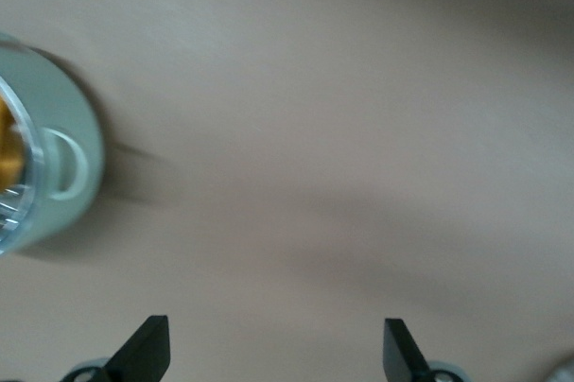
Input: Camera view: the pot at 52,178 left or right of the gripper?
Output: left
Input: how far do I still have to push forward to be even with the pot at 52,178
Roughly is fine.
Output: roughly 0.21m
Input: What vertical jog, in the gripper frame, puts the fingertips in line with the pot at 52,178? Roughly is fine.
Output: 0.05m up
